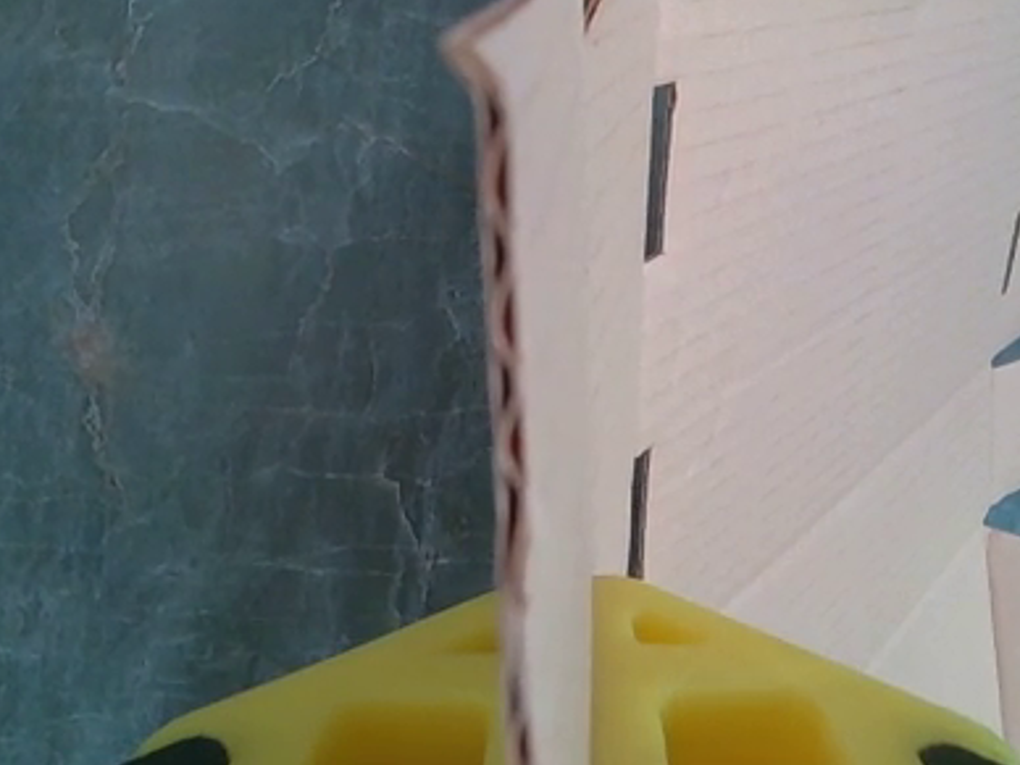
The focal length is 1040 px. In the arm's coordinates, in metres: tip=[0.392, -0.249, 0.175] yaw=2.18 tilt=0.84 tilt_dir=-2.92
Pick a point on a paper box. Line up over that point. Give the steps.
Paper box: at (931, 119)
Spot straight below the gripper: (303, 600)
Error right in the image ≈ 0.082 m
Error up in the image ≈ 0.079 m
Image right, in the arm's axes = (cos(yaw), sin(yaw)) = (cos(2.18), sin(2.18)) = (-0.572, 0.820)
Image up, in the arm's axes = (-sin(yaw), cos(yaw)) = (-0.820, -0.572)
Move = error right × image right + error up × image up = 0.082 × (-0.572, 0.820) + 0.079 × (-0.820, -0.572) = (-0.112, 0.022) m
Target = tip + move = (0.392, -0.249) + (-0.112, 0.022) = (0.280, -0.227) m
Distance to move = √((-0.112)² + 0.022²) = 0.114 m
Lined up before moving (within 0.02 m)? 0.114 ≥ 0.02, so no
